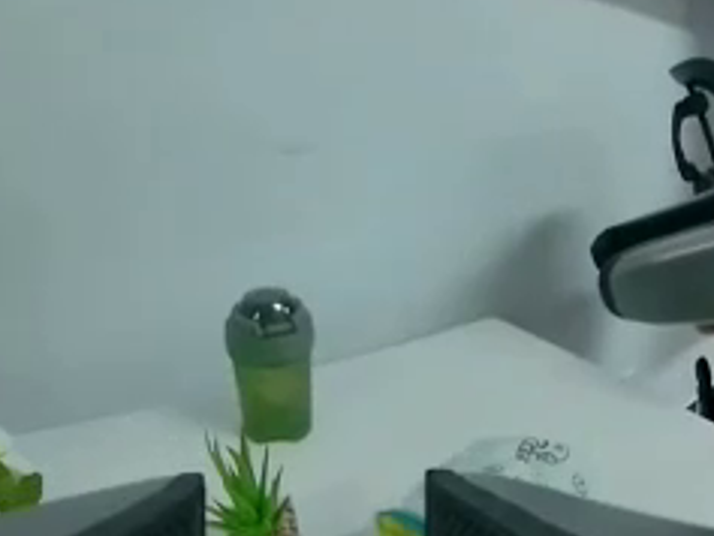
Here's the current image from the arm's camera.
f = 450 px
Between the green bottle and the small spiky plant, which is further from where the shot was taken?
green bottle

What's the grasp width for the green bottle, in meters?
0.071

